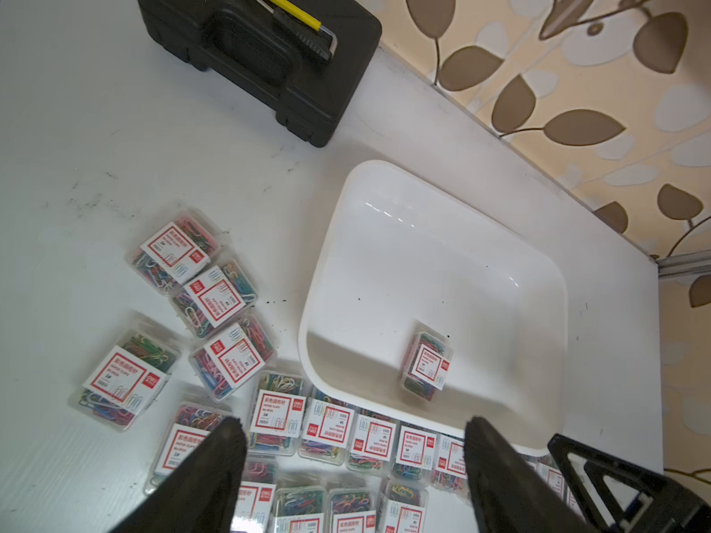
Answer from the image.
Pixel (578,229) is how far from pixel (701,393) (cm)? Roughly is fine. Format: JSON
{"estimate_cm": 39}
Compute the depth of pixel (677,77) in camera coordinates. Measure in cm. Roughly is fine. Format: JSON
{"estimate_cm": 41}
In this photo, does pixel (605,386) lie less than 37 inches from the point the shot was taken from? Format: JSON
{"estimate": true}
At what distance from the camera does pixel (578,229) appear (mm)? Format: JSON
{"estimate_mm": 580}
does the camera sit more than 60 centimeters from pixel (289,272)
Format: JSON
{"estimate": false}
